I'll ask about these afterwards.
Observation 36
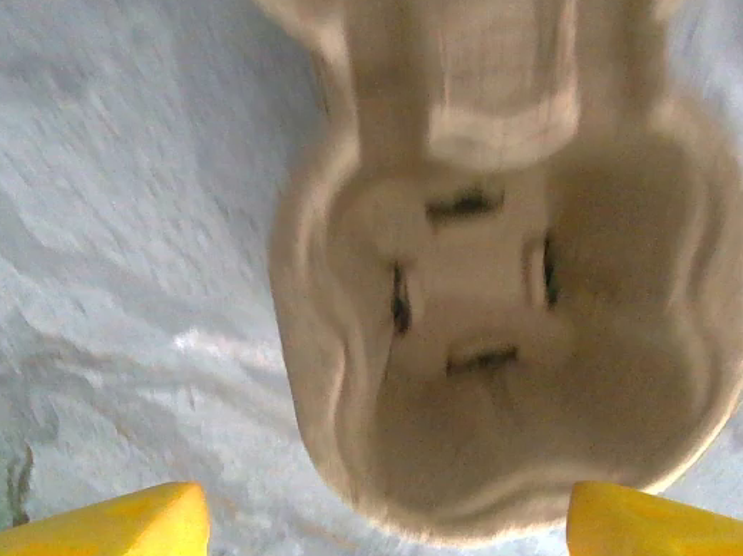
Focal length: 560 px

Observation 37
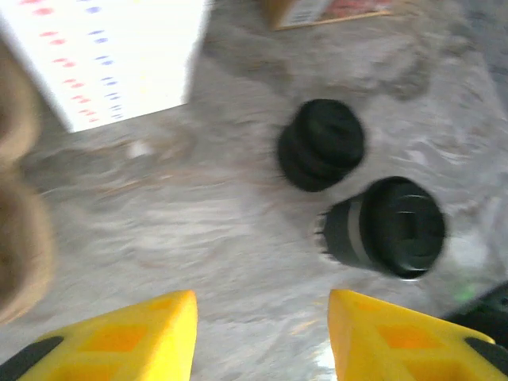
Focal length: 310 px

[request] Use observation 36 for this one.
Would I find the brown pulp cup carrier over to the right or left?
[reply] right
